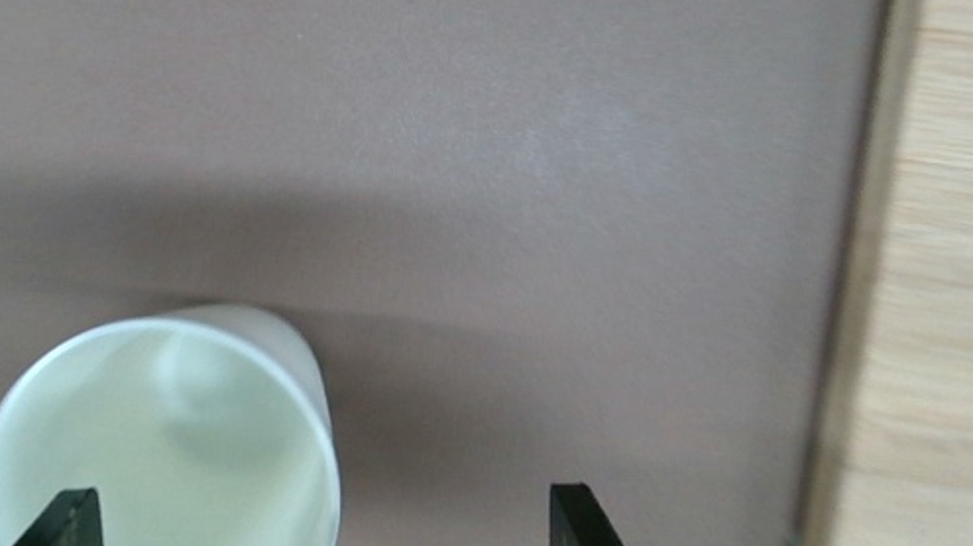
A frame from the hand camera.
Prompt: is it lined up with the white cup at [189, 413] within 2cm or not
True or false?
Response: false

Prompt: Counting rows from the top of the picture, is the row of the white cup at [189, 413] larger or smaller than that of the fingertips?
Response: smaller

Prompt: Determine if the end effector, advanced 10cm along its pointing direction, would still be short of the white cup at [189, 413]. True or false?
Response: false

